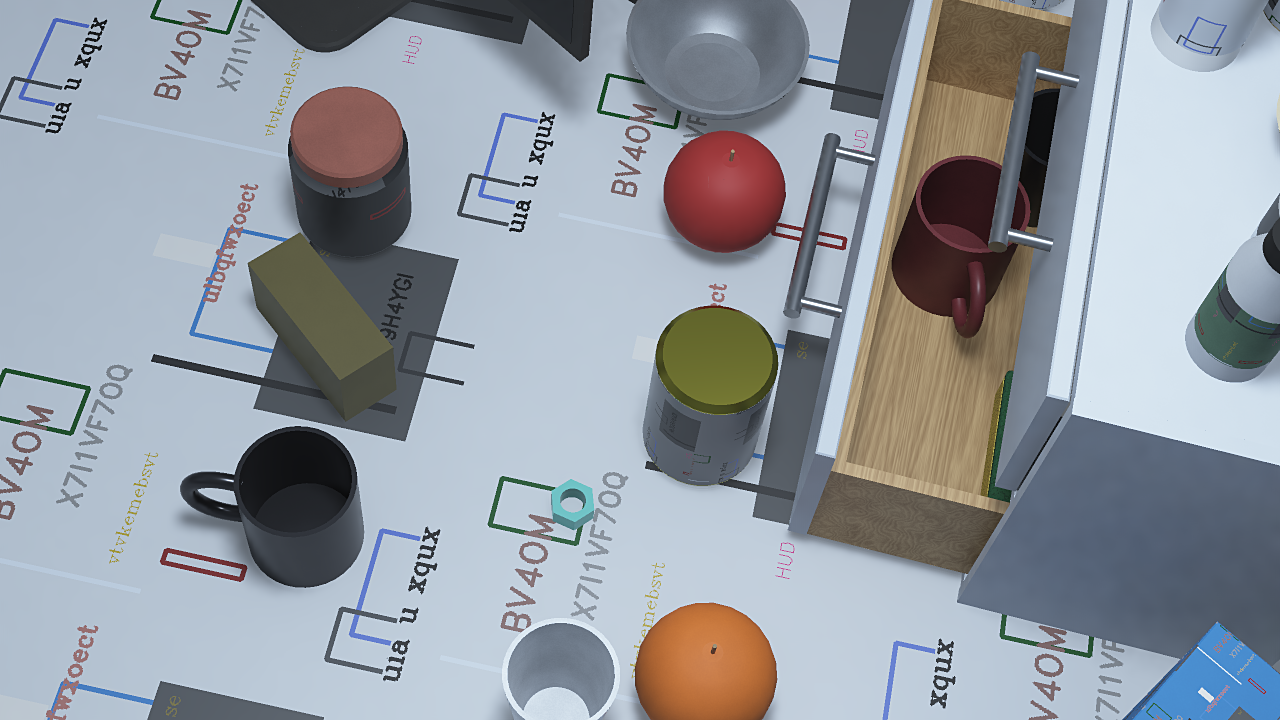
Tell me the distance from the viewpoint to the nut at (574, 492). Report lengths in centimeters. Format: JSON Answer: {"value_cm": 119.9}
Using depth, how far is the nut at (574, 492) from the can at (708, 394)? Report lengths in centimeters. Format: JSON Answer: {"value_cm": 12.8}
Report the depth value at the can at (708, 394). Report lengths in centimeters. Format: JSON Answer: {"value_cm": 112.3}
